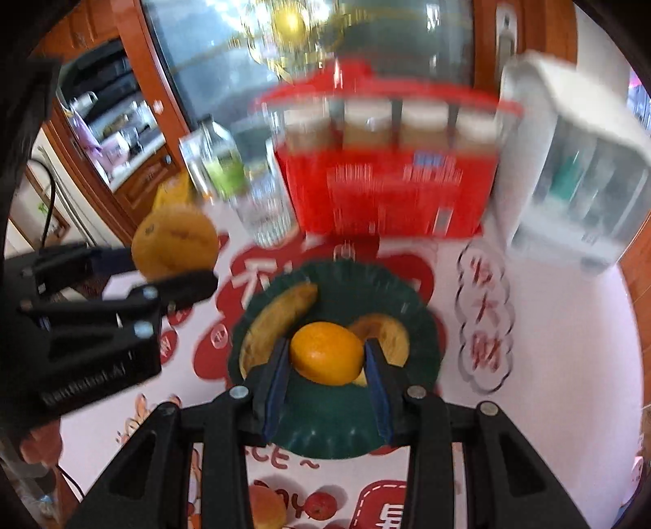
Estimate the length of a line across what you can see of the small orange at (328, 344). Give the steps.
True span ~ 2.9 cm
Edges: (320, 383), (333, 323)
Span in pixels = sqrt((333 - 320)**2 + (383 - 323)**2) = 61 px
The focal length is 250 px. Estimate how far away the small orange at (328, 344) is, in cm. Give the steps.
Depth = focal length * true span / span in pixels = 250 * 2.9 / 61 = 11.9 cm
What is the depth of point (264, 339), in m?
0.256
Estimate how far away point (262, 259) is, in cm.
36.9
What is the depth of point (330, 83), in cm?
21.0
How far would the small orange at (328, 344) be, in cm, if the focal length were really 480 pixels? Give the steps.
Depth = focal length * true span / span in pixels = 480 * 2.9 / 61 = 22.8 cm
